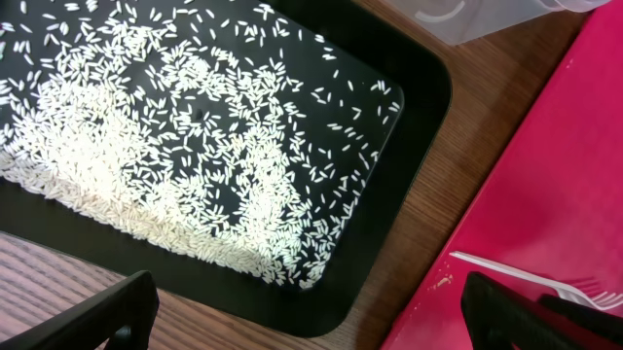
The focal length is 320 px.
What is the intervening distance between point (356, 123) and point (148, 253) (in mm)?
157

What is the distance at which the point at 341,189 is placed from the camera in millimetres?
221

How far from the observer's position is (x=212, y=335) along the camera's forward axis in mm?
219

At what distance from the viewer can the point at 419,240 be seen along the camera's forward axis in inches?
9.53

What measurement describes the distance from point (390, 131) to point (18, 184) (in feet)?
0.769

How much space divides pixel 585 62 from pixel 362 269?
0.246 m

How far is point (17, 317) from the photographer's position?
0.634 feet

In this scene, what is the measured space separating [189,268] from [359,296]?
0.124 metres

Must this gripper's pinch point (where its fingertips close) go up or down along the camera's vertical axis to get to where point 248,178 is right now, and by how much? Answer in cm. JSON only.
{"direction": "up", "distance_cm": 3.2}

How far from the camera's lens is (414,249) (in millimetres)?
242

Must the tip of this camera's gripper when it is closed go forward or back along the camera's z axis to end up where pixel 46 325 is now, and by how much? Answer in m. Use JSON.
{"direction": "back", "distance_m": 0.032}

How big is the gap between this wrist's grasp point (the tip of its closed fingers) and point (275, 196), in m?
0.122

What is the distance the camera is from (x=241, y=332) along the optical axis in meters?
0.223

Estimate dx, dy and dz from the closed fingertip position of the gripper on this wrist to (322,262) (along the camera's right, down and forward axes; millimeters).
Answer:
(9, 28, 130)

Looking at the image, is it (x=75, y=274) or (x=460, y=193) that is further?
(x=460, y=193)

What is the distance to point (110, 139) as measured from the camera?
18.9cm

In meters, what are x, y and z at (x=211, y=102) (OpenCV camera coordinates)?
(-0.063, -0.046, 0.198)

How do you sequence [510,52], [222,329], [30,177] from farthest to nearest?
[510,52] > [222,329] > [30,177]

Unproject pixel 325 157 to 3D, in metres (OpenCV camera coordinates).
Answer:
(0.009, -0.013, 0.216)

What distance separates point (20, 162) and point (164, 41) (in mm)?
110

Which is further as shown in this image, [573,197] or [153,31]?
[573,197]

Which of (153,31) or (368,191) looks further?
(368,191)

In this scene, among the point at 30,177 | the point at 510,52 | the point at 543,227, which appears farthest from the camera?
the point at 543,227

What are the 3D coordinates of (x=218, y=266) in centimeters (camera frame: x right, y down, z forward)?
(-6.2, 6.0, 20.9)

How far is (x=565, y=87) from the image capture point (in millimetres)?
250

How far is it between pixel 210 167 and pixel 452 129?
177 millimetres

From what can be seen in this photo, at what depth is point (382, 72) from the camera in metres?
0.217
